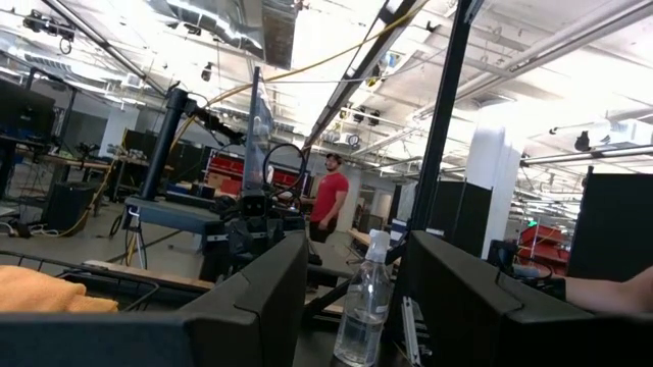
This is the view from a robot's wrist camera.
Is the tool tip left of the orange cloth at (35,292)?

no

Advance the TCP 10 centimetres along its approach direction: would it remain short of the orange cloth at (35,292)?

yes

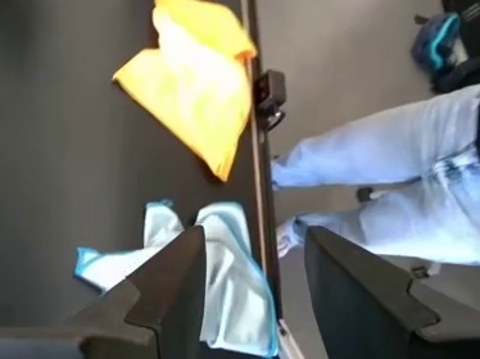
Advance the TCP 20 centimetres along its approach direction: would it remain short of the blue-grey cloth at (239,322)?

yes

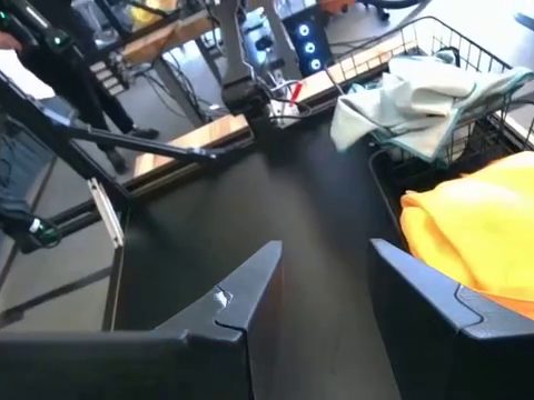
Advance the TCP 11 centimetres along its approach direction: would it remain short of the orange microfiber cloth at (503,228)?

yes

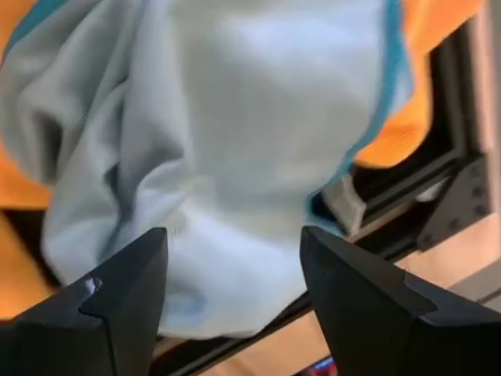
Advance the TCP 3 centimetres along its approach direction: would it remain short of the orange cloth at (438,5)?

yes

